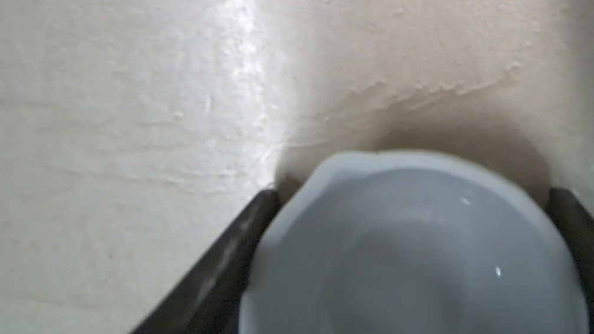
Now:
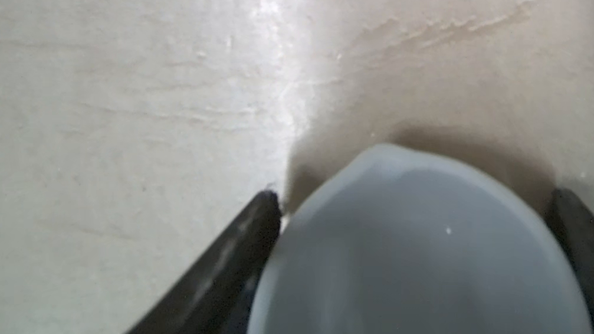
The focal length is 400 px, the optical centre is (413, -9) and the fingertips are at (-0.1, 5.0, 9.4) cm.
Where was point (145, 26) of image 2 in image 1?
[117, 84]
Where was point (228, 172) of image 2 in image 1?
[204, 237]
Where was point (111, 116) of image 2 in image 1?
[76, 179]
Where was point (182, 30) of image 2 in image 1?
[158, 89]
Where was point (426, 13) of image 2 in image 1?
[415, 76]
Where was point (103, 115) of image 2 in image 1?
[67, 178]
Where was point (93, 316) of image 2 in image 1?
out of view
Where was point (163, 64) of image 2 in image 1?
[135, 124]
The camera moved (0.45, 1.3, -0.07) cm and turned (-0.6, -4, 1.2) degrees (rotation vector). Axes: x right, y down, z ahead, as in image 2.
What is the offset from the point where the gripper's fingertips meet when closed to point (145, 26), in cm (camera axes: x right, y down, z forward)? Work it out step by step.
In image 1: (117, 84)
Lens distortion: small
Corrected for the turn = (117, 84) rotated by (0.6, 4, -1.2) degrees = (161, 81)
Parallax in y = 81 − 26 = 55 px
Pixels from centre = 81 − (-9) = 90 px
Depth = (focal length × move down − pixels from centre × move ahead) ÷ parallax = (400 × 1.3 − 90 × (-0.07)) ÷ 55 = (520 − (-6.3)) ÷ 55 = 526.3 ÷ 55 = 9.6 cm
Right of the camera = (x − centre x) × depth ÷ focal length = (145 − 413) × 9.6 ÷ 400 = -6.4 cm
Down from the camera = (y − centre y) × depth ÷ focal length = (26 − (-9)) × 9.6 ÷ 400 = 0.8 cm
Offset = (right, down, depth) − fingertips = (-6.4, 0.8, 9.6) − (-0.1, 5.0, 9.4) = (-6.3, -4.2, 0.2) cm
Between the fingers? no
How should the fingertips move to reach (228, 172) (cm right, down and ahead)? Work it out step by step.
In image 1: (204, 237)
Lens distortion: small
Corrected for the turn = (204, 237) rotated by (0.6, 4, -1.2) degrees = (244, 227)
Parallax in y = 227 − 172 = 55 px
Pixels from centre = 227 − (-9) = 236 px
Depth = (focal length × move down − pixels from centre × move ahead) ÷ parallax = (400 × 1.3 − 236 × (-0.07)) ÷ 55 = (520 − (-16.52)) ÷ 55 = 536.52 ÷ 55 = 9.8 cm
Right of the camera ≈ -4.5 cm
Down from the camera ≈ 4.1 cm
Offset = (right, down, depth) − fingertips = (-4.5, 4.1, 9.8) − (-0.1, 5.0, 9.4) = (-4.4, -0.9, 0.4) cm
Between the fingers? maybe
